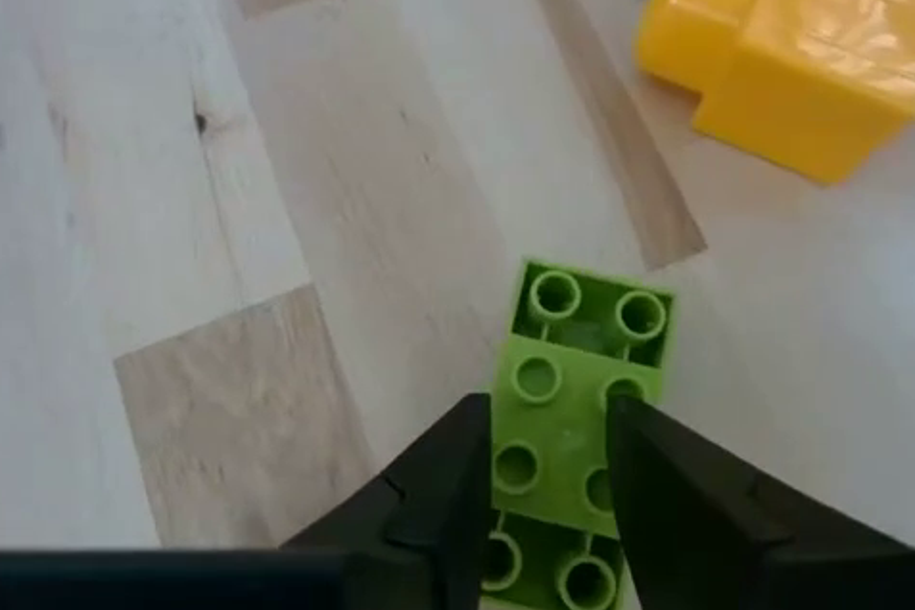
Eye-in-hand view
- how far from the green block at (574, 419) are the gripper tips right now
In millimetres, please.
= 6
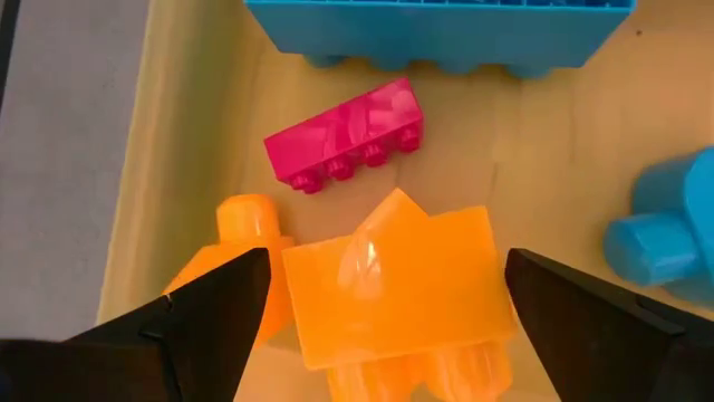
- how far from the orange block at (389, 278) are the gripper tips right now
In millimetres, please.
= 5
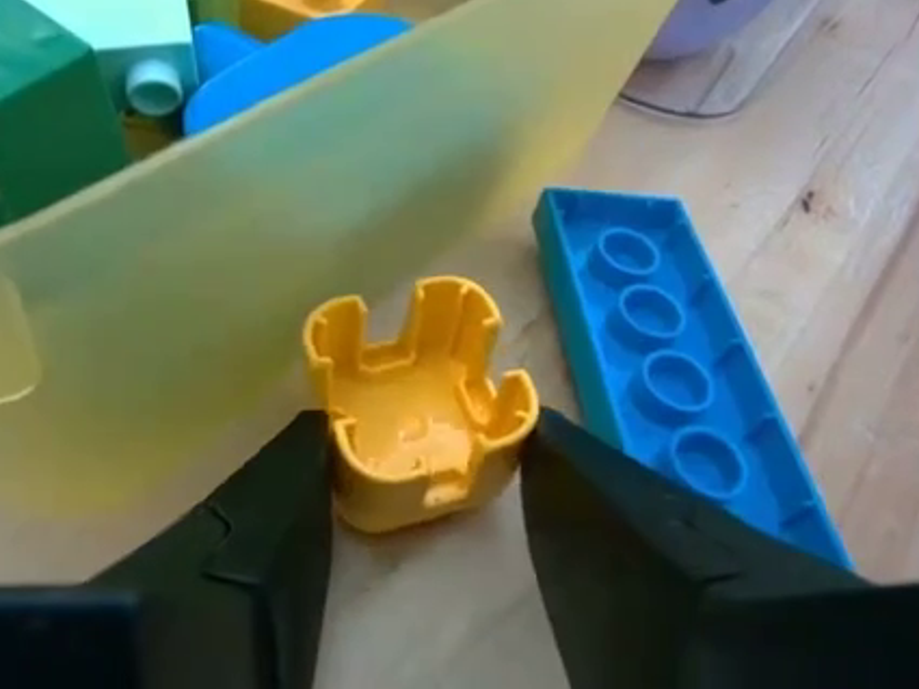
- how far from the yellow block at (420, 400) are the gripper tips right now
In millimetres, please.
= 8
